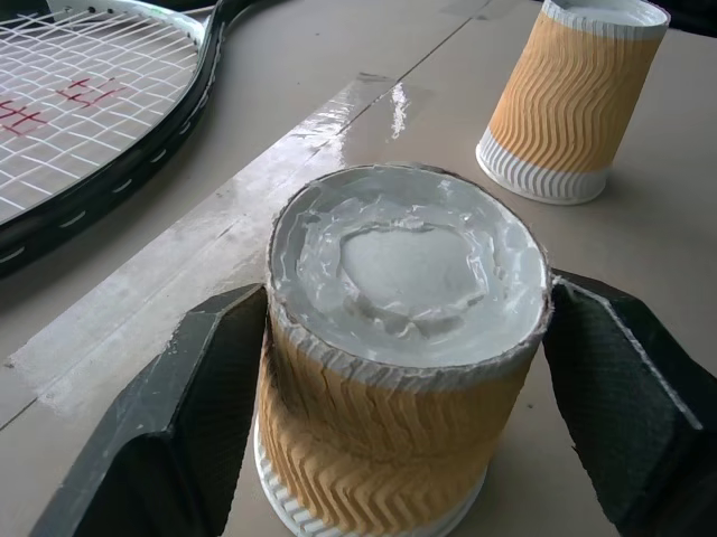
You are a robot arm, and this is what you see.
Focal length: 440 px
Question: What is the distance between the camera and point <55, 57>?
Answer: Approximately 29.1 centimeters

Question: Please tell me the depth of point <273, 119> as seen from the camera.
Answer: Approximately 27.0 centimeters

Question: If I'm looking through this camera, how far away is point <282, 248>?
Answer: Approximately 8.7 centimeters

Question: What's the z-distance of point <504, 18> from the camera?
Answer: Approximately 41.0 centimeters

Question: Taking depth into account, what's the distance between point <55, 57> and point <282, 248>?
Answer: Approximately 31.0 centimeters

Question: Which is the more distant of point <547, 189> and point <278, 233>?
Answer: Point <547, 189>

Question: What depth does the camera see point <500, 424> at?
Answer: Approximately 9.0 centimeters

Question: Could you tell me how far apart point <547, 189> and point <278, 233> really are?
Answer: Approximately 17.1 centimeters

